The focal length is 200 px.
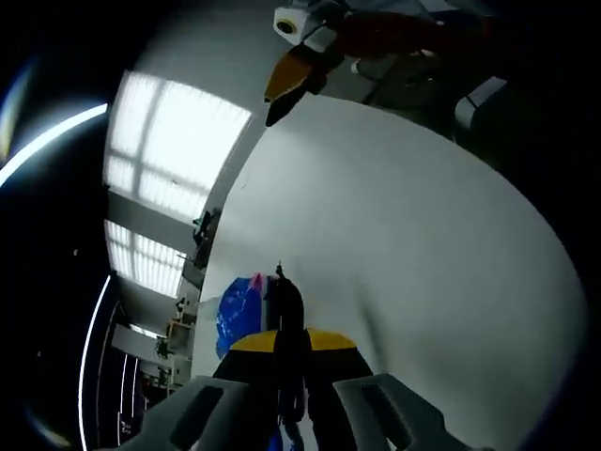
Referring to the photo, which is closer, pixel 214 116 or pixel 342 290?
pixel 342 290

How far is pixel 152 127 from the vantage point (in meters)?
1.61

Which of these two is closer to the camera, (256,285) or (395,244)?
(395,244)

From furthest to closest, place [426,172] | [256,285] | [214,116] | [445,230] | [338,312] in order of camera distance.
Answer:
[214,116]
[256,285]
[338,312]
[426,172]
[445,230]

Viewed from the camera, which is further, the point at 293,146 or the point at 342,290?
the point at 293,146

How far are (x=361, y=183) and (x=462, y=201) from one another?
0.459 ft

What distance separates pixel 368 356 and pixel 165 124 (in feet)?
8.47

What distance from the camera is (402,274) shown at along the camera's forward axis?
150mm

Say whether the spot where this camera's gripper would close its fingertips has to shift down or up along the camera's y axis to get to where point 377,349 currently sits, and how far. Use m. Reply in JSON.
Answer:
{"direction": "down", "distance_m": 0.045}

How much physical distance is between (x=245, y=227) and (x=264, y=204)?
0.15 metres

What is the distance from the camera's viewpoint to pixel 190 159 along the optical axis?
200.0 centimetres

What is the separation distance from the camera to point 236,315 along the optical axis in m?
0.25

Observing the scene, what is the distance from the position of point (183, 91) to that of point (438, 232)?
7.998 feet

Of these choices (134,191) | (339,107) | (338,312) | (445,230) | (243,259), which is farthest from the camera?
(134,191)

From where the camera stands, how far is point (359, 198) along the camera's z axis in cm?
23.5

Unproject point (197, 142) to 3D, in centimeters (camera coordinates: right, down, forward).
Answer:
(-115.2, -107.6, 188.9)

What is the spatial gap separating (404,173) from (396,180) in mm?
12

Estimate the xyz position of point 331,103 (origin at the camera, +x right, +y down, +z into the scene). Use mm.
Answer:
(92, -371, 464)

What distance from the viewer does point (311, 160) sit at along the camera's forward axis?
1.355 ft

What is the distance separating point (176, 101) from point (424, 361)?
2.54 m

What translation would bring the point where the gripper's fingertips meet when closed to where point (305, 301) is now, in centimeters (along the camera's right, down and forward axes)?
(1.2, 3.3, 12.5)

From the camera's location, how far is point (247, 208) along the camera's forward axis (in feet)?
2.63

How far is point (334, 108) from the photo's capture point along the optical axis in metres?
0.42

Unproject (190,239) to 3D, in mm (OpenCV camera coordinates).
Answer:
(-1680, 43, 2777)

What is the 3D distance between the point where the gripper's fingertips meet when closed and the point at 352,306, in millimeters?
83

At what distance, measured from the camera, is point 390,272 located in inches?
6.36

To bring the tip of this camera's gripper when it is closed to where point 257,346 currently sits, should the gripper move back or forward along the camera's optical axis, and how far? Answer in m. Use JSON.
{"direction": "back", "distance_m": 0.040}
